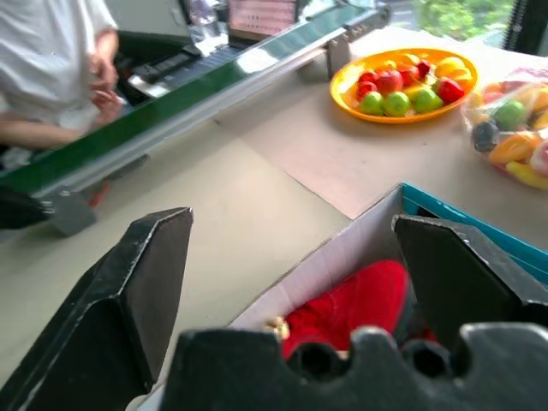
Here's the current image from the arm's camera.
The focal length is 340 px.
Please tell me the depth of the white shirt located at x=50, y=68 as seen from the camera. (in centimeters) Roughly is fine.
84cm from the camera.
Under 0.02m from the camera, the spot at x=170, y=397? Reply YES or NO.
NO.
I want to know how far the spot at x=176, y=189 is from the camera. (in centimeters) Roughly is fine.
45cm, roughly.
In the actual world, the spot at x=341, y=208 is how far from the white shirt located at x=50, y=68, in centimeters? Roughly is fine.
approx 86cm
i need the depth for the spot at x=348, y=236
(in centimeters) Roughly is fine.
Roughly 26cm from the viewpoint.
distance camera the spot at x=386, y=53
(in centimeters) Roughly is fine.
I'd estimate 52cm.
